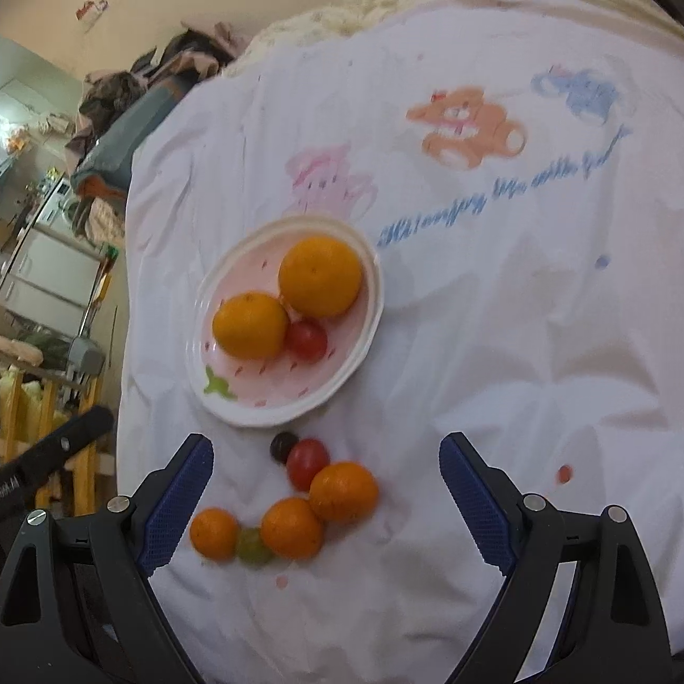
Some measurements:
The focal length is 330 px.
### Splitting the photo down the middle, which half would be safe to throw away if the part of the pink bowl near x=233, y=405 is needed, right or left?
Right.

### Would the horizontal pixel coordinate of the centre be larger than that of the pink bowl near x=233, y=405?
Yes.

